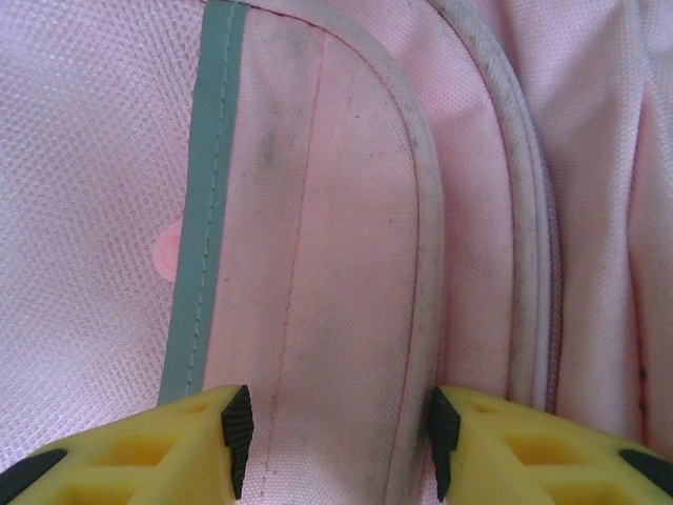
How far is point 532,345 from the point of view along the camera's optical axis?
88 millimetres

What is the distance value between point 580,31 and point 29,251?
5.13 inches

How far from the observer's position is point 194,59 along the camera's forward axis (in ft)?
0.310

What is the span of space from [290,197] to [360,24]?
4.2 cm

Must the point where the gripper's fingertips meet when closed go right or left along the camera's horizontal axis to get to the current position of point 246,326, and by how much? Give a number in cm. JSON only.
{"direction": "left", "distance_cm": 2.3}

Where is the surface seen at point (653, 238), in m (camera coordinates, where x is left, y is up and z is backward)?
(-0.060, 0.003, -0.077)

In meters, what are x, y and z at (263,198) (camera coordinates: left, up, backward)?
(0.017, 0.014, -0.100)

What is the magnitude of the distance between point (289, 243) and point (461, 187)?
0.138ft

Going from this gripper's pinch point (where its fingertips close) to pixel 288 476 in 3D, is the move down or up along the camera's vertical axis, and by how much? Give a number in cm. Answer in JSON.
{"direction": "down", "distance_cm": 2.1}

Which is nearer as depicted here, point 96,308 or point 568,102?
point 568,102

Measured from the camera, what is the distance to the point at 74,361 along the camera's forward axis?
10.4 centimetres

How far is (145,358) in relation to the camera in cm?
10.7

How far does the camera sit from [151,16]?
9.3 centimetres

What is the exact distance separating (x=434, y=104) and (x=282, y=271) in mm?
52

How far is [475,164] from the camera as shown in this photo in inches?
3.50

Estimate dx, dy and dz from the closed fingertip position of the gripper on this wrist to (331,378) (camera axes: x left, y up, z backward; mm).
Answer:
(2, 4, -8)

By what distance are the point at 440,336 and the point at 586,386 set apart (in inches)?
1.21

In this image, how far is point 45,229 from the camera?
0.099 metres

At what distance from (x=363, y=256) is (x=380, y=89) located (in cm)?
3.8

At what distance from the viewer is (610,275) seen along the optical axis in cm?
8.1

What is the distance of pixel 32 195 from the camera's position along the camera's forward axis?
97mm

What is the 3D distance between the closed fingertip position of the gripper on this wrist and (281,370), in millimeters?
19

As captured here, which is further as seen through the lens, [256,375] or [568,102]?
[256,375]

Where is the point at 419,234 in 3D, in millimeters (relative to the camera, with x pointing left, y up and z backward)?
(-18, 5, -90)
